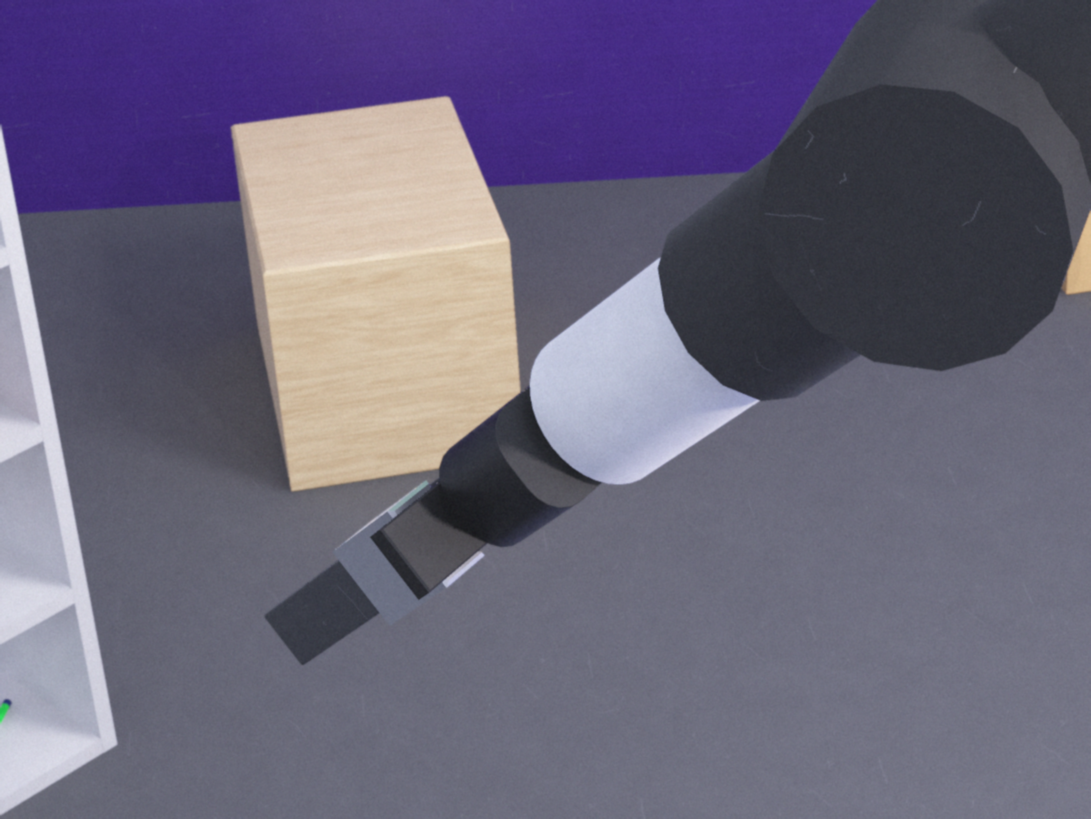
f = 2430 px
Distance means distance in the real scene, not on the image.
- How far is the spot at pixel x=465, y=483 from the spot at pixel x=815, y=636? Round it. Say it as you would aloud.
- Two hundred ten centimetres
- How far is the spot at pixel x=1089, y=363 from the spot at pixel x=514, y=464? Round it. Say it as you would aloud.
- Two hundred sixty-four centimetres
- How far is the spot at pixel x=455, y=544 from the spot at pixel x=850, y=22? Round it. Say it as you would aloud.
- Three hundred three centimetres
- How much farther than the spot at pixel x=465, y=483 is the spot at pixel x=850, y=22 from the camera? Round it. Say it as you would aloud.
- Two hundred ninety-four centimetres
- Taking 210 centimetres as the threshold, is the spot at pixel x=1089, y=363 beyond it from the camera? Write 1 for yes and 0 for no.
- 1
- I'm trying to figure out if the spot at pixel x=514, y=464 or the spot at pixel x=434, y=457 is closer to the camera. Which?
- The spot at pixel x=514, y=464
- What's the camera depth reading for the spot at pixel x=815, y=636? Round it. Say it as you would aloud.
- Two hundred sixty-six centimetres
